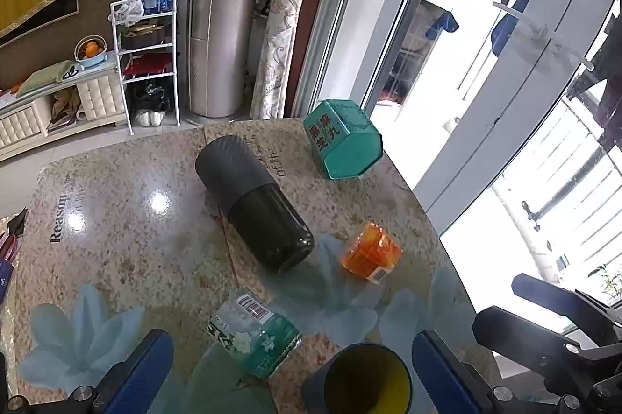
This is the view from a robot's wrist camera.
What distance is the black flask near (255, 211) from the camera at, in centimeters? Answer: Maybe 30.6 centimeters.
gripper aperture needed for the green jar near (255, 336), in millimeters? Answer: That'd be about 74 millimeters.
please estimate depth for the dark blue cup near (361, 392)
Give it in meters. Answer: That's 0.269 meters.
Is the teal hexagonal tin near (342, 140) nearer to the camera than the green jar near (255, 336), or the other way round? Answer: It looks like the green jar is nearer.
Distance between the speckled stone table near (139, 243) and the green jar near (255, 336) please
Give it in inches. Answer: ~8.0 inches
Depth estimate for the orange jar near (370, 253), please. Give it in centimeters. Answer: Maybe 31.6 centimeters.
